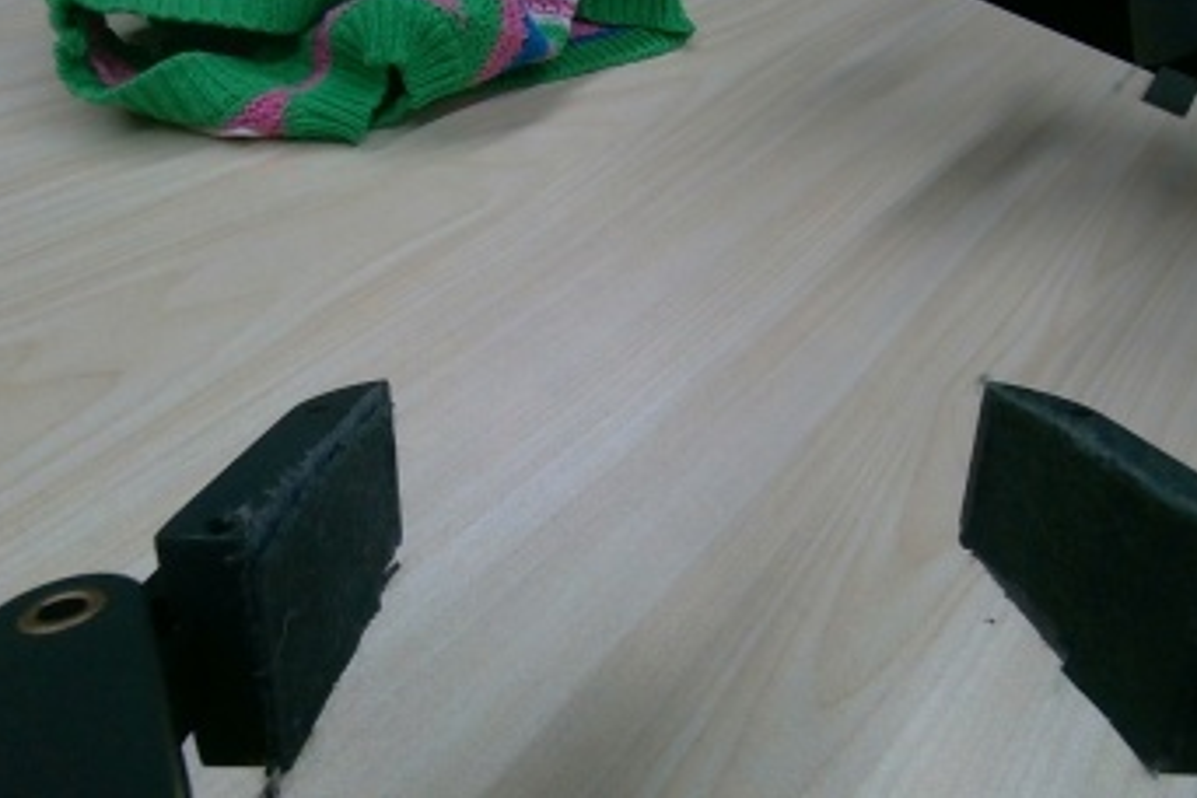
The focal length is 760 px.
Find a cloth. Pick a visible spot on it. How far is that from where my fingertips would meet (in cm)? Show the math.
Where the fingertips would meet: at (681, 428), depth ≈ 11.4 cm
Cloth: at (236, 47), depth ≈ 25.4 cm
Forward = object depth - fingertip depth = 25.4 - 11.4 = 14.0 cm
Right of the fingertips ≈ -13.7 cm
Down from the fingertips ≈ -11.9 cm
Total distance = sqrt(forward^2 + right^2 + down^2) = sqrt(14.0^2 + (-13.7)^2 + (-11.9)^2) = 22.9 cm
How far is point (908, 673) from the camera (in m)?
0.162
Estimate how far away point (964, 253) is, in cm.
26.2
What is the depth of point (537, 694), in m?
0.148
